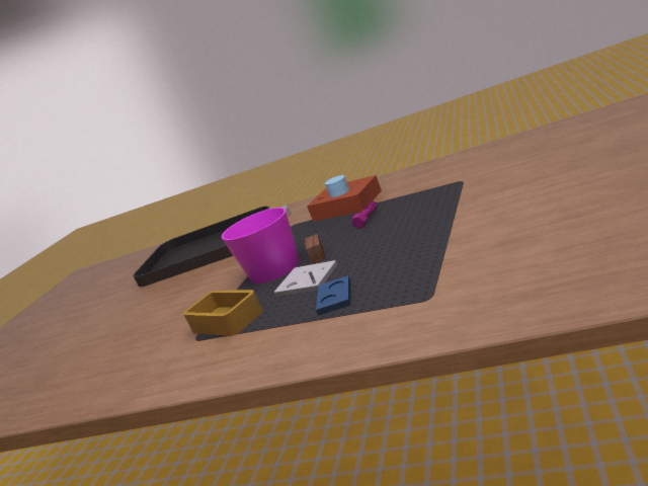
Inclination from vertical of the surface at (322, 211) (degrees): 0°
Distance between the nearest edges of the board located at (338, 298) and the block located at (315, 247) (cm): 12 cm
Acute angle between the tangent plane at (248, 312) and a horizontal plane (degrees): 90°
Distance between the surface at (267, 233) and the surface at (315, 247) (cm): 9 cm
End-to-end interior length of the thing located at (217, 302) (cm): 10 cm
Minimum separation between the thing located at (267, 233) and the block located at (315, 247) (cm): 2 cm
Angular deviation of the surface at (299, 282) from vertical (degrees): 86°
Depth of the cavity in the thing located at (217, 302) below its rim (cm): 3 cm
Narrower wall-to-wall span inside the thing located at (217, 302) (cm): 6 cm
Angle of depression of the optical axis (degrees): 19°
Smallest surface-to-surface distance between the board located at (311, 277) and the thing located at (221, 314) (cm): 4 cm
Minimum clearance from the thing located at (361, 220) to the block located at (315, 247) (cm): 7 cm
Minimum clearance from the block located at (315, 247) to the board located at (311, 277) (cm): 2 cm
